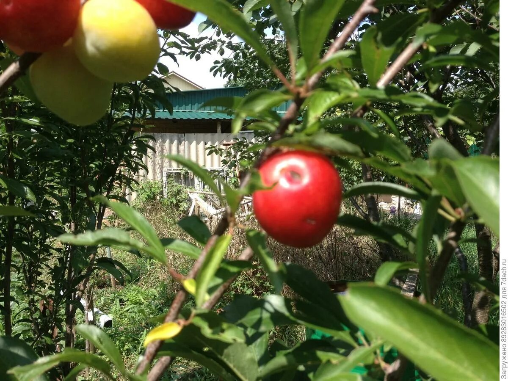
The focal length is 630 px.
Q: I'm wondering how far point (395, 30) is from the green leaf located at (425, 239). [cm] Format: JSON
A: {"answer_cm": 12.9}
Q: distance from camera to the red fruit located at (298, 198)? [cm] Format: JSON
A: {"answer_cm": 32.1}
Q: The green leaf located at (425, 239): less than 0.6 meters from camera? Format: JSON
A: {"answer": true}
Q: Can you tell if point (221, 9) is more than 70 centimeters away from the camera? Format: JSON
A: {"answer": false}
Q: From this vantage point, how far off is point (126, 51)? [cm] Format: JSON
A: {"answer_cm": 33.1}
